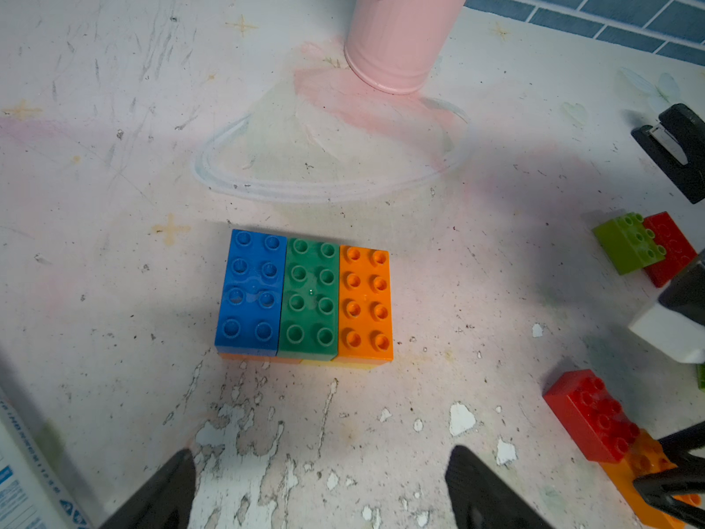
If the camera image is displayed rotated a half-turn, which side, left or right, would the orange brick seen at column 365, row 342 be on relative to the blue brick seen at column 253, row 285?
Left
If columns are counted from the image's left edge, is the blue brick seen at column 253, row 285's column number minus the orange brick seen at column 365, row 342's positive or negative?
Negative
